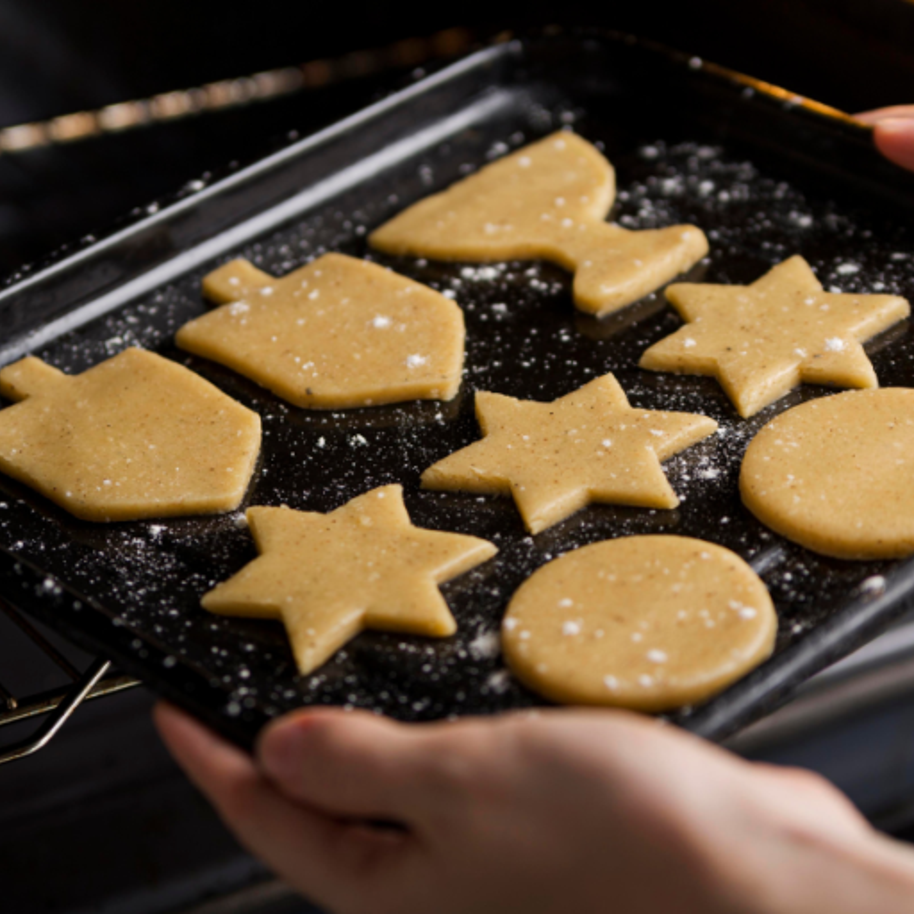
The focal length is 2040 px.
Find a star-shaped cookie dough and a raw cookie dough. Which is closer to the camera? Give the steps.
Star-shaped cookie dough: pixel (347, 575), depth ≈ 50.9 cm
Raw cookie dough: pixel (545, 224), depth ≈ 64.3 cm
Comparison: 50.9 < 64.3
Answer: star-shaped cookie dough
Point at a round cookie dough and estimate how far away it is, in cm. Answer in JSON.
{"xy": [875, 472], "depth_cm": 52.9}
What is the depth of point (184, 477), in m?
0.55
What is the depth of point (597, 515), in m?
0.54
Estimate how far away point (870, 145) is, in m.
0.65
